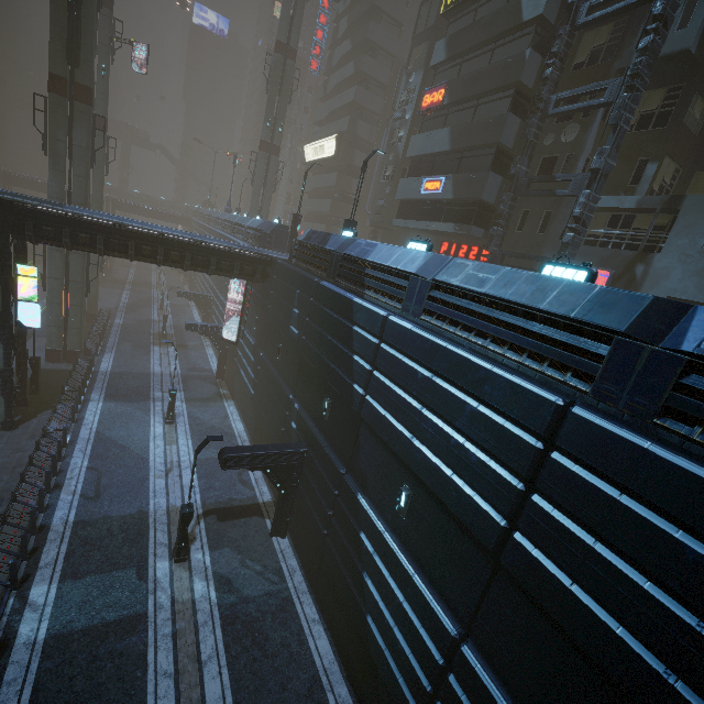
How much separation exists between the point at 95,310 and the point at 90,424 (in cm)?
1987

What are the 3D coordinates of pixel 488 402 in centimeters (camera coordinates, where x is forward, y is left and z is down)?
(773, -301, 110)

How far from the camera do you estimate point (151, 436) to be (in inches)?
847

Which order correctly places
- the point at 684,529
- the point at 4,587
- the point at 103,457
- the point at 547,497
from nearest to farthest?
the point at 684,529, the point at 547,497, the point at 4,587, the point at 103,457

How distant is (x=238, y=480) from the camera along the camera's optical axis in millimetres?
19734

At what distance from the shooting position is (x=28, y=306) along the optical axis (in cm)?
1755

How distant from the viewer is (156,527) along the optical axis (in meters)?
15.6

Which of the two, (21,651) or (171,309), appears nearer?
(21,651)

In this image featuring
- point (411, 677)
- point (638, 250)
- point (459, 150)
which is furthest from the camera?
point (459, 150)

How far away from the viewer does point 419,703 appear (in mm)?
8812

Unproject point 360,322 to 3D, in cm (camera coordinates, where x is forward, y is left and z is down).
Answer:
(1253, -29, -104)

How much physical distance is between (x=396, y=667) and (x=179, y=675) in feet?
22.2

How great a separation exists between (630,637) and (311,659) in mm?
10896

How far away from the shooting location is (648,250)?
16.7m

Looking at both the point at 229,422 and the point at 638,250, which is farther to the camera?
the point at 229,422

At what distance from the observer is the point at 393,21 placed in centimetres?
3866

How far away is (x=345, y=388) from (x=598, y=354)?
819 centimetres

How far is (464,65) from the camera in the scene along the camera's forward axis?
898 inches

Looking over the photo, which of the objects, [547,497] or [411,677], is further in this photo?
[411,677]

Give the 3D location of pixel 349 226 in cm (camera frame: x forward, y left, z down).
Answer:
(1823, 14, -652)

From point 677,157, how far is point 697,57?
3985 millimetres

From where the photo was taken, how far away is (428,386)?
30.7 ft

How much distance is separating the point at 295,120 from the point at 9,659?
7306 centimetres
